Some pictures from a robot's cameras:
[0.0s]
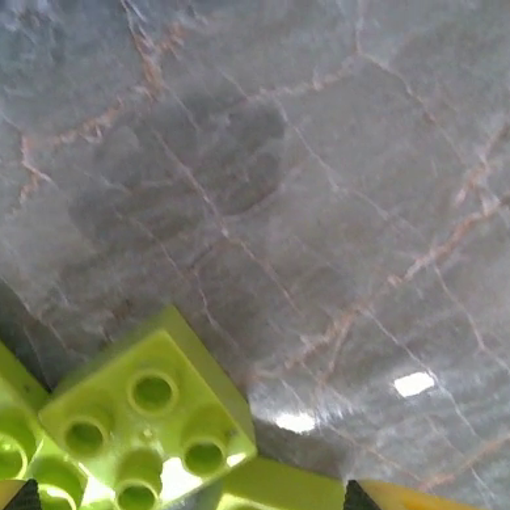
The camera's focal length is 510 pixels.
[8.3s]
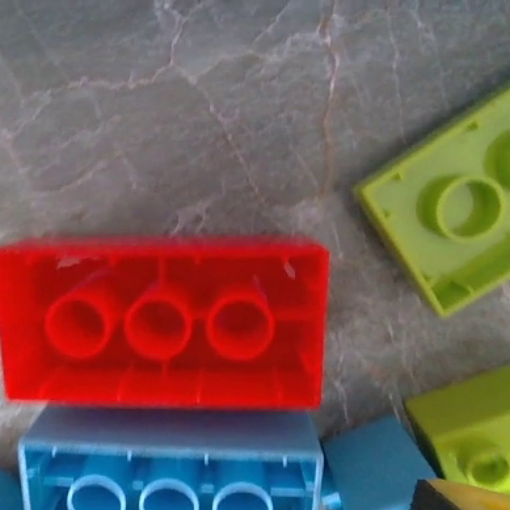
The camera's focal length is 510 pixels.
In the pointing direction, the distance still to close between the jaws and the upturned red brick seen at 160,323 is 1 inch.
